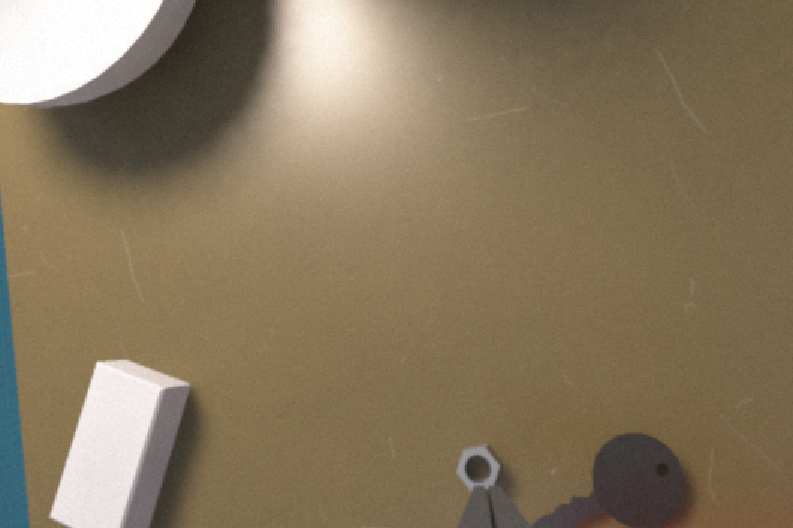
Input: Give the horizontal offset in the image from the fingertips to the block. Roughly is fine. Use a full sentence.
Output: Measured left/right from the fingertips, the block sits 0.13 meters left.
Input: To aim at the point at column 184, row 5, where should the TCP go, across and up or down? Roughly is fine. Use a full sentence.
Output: To point right at the point at column 184, row 5, I need to shift 0.11 meters left and 0.12 meters up.
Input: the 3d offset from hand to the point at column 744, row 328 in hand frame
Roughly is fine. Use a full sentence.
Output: The move that takes the tool tip to the point at column 744, row 328, in its own frame, is 0.09 meters right, 0.01 meters up and 0.07 meters forward.
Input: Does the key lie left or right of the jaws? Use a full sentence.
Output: In the photo, the key is found to the right of the gripper.
